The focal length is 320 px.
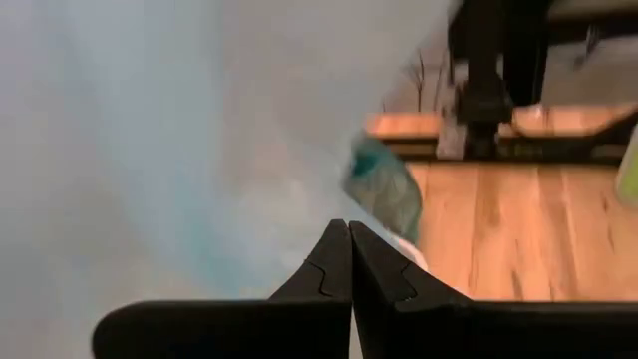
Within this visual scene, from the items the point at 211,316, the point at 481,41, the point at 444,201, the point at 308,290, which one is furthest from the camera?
the point at 444,201

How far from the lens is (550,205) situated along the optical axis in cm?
52.1

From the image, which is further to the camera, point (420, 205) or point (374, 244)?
point (420, 205)

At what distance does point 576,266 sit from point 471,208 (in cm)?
16.7

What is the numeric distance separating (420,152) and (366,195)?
24.6 cm

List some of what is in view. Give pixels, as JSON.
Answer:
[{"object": "sky-blue film", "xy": [250, 200]}]

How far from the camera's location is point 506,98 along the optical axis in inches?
20.42

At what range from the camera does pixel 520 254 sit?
47.8 cm

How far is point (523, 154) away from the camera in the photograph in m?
0.595

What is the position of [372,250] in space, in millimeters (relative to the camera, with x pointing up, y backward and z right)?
(-17, -82, 13)

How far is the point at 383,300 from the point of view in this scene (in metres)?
0.064

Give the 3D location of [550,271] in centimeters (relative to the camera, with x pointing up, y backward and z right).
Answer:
(-12.5, -44.8, 32.2)

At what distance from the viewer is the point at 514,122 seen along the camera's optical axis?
66.9 centimetres

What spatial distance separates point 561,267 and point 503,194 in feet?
0.500

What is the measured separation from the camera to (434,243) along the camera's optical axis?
1.754 ft

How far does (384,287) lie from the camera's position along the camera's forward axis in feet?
0.213

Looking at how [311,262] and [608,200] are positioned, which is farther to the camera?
[608,200]

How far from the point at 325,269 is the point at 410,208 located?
0.474 m
